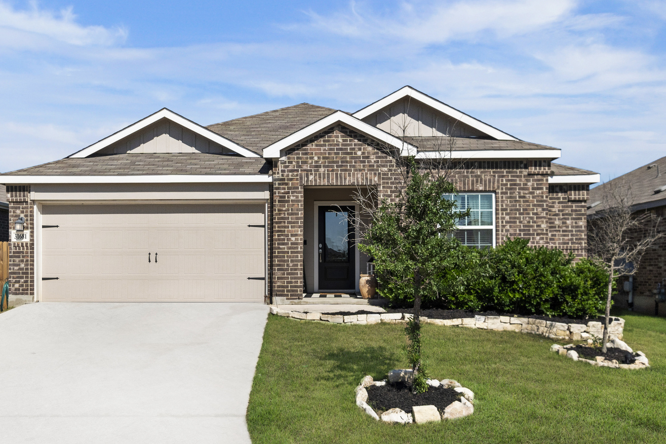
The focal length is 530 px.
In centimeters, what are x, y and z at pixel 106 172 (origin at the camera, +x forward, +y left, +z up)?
(1200, 527, 116)

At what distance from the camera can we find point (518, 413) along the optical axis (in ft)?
18.7

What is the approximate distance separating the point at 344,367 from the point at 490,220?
6.38 m

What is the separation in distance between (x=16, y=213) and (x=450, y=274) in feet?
32.2

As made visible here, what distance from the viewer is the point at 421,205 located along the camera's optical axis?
608cm

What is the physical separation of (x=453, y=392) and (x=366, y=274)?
6.70 metres

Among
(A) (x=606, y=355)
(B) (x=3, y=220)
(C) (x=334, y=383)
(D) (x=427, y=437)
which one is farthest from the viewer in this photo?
(B) (x=3, y=220)

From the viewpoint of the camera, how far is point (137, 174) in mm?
11720

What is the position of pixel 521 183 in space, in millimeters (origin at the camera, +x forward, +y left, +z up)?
(12286, -4324, 884)

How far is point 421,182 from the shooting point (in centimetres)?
615

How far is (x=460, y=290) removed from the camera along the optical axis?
6.13 meters

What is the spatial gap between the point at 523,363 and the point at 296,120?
11.0 metres

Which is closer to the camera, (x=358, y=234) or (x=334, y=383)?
(x=334, y=383)

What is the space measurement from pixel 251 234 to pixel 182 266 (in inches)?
68.3

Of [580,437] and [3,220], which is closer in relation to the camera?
[580,437]

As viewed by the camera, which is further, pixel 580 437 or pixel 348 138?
pixel 348 138

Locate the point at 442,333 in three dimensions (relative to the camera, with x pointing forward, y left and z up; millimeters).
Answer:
(9562, -1945, -1988)

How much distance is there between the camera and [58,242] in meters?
11.9

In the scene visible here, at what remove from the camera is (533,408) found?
5861 mm

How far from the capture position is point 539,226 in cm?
1237

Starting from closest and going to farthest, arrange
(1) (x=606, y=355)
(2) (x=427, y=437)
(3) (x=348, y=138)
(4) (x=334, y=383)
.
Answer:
1. (2) (x=427, y=437)
2. (4) (x=334, y=383)
3. (1) (x=606, y=355)
4. (3) (x=348, y=138)

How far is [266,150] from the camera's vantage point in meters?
11.6

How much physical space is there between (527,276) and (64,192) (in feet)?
33.5
